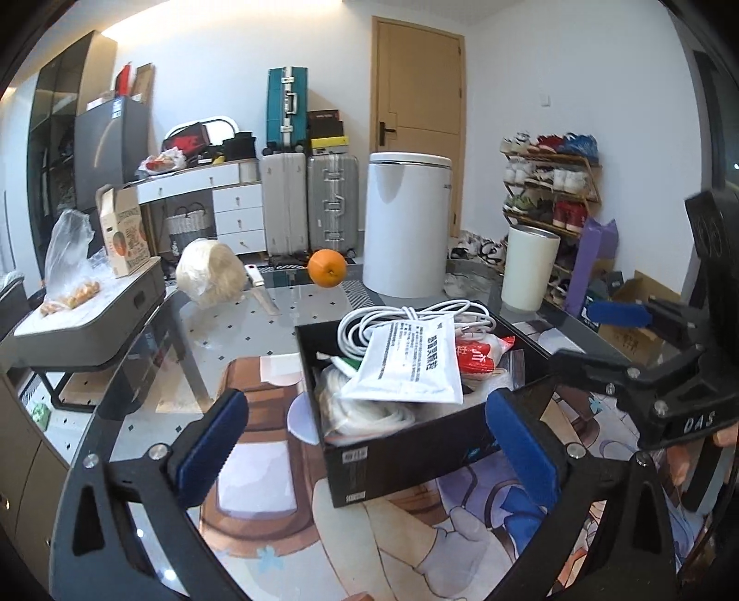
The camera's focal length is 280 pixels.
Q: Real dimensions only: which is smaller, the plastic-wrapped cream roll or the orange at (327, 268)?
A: The orange
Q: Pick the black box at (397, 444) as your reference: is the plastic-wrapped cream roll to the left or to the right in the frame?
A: Left
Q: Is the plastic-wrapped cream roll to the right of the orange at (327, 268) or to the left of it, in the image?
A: Left
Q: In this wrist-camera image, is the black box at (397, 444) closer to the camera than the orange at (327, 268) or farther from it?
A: Closer
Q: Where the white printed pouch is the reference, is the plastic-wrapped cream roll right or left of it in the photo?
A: Left
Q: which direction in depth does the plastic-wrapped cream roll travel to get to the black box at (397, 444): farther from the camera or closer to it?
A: Closer
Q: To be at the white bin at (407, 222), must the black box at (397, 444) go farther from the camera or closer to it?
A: Farther
